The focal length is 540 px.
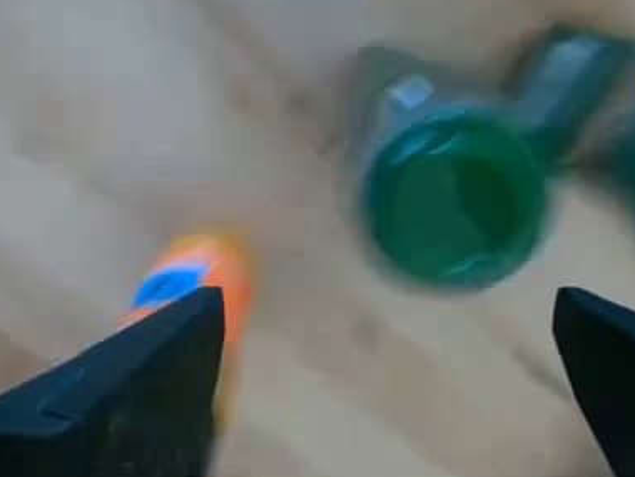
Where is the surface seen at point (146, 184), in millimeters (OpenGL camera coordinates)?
(-74, 24, -238)

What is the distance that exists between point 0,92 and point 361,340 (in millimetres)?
194

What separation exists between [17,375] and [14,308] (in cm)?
4.3

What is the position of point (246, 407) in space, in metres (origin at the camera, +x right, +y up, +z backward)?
(-0.038, -0.091, -0.297)

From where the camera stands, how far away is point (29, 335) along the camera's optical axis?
278 mm

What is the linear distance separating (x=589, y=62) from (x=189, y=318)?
13.9 cm

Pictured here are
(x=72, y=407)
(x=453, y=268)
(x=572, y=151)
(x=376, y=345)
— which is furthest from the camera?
(x=376, y=345)

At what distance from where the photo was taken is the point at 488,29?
0.20 m

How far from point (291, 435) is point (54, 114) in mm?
204

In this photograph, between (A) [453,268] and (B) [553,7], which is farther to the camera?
(B) [553,7]

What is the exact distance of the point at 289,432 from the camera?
305 mm

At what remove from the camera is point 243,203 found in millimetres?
241

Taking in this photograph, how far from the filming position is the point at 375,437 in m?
0.31

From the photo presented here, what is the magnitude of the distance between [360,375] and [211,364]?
197mm

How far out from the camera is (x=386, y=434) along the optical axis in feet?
1.00

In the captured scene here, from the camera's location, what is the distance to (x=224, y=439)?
0.31 meters

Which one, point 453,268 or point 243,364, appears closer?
point 453,268

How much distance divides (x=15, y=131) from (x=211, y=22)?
96mm

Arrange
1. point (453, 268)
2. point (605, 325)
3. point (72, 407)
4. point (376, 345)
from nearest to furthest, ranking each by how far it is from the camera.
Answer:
1. point (72, 407)
2. point (605, 325)
3. point (453, 268)
4. point (376, 345)

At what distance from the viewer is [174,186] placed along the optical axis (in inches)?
9.38

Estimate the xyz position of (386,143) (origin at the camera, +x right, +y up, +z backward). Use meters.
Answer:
(0.016, 0.021, -0.119)

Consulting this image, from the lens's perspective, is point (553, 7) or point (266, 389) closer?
point (553, 7)

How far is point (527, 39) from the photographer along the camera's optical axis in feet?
0.67
